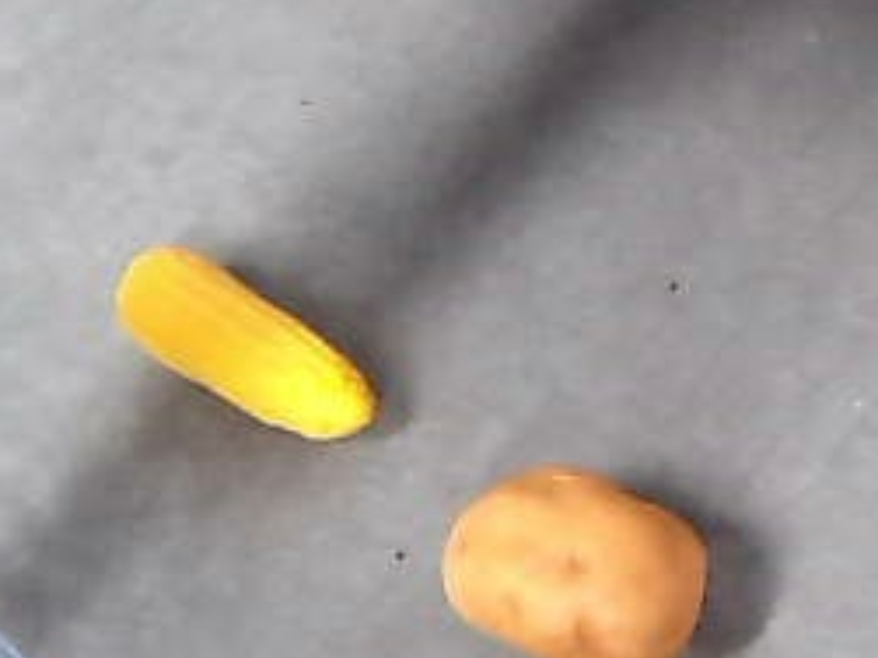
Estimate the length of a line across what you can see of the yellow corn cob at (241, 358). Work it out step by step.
Real size ≈ 4.1 cm
Endpoints: (220, 396), (274, 302)
Apparent size = √((274 - 220)² + (396 - 302)²) = 108 px
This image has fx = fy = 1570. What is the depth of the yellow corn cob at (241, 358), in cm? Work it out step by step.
Distance from the camera = focal length × real size / apparent size = 1570 × 4.1 / 108 = 59.6 cm
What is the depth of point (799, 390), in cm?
53.9
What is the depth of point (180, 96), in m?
0.716
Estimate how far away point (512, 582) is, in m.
0.486
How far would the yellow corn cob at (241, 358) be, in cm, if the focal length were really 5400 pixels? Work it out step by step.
Distance from the camera = focal length × real size / apparent size = 5400 × 4.1 / 108 = 205.0 cm
